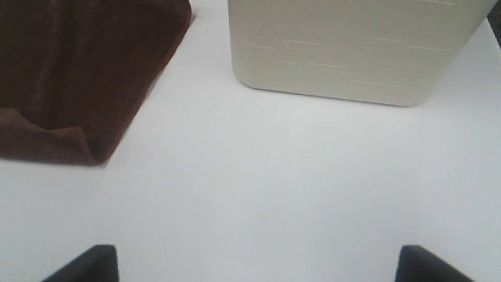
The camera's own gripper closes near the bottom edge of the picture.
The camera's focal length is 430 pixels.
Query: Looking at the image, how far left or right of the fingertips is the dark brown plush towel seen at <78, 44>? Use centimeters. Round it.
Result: Left: 19 centimeters
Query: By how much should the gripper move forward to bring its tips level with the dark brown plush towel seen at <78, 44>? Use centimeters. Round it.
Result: 40 centimeters
